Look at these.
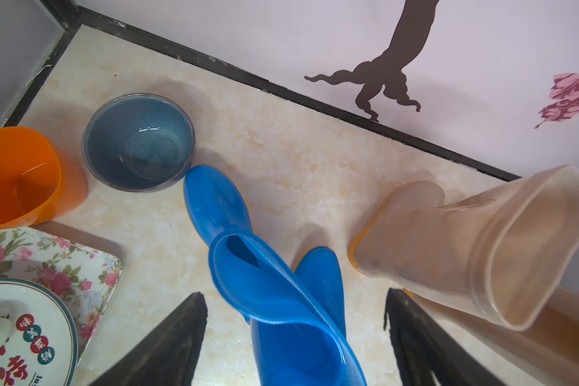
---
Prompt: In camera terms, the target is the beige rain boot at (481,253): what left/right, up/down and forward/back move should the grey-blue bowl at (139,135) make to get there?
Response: Right: 38.9 cm, down: 12.1 cm and back: 19.0 cm.

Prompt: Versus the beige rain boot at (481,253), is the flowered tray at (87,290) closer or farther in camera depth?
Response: Farther.

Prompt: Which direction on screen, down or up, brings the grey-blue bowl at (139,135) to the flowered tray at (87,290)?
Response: Down.

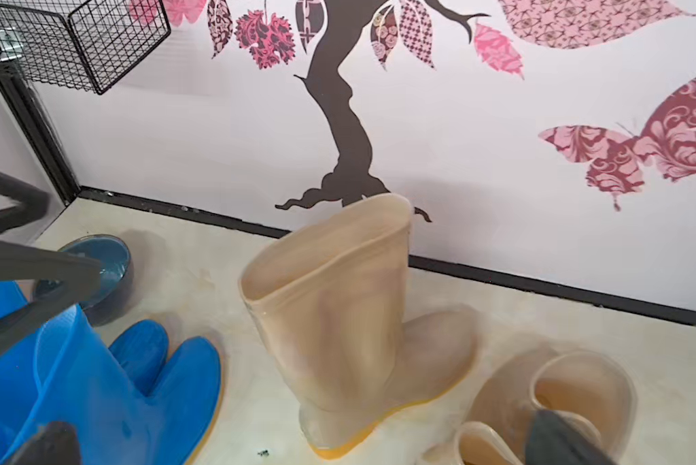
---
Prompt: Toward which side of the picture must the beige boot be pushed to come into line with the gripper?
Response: Left.

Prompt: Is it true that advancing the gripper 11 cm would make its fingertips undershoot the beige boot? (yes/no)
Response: Yes.

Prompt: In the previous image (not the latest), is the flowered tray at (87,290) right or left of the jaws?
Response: Left.

